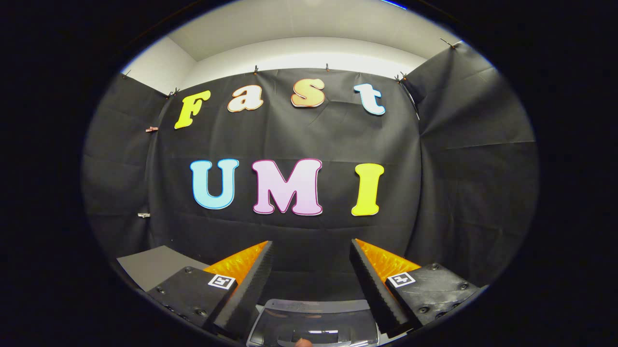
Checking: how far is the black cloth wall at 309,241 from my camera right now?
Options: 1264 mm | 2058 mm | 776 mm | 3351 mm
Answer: 776 mm
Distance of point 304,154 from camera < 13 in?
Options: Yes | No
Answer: No
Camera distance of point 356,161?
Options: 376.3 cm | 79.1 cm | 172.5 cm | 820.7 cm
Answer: 79.1 cm
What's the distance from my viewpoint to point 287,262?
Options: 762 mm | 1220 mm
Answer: 762 mm
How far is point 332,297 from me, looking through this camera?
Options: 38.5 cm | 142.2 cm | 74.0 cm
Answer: 74.0 cm
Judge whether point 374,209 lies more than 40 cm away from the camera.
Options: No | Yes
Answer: Yes
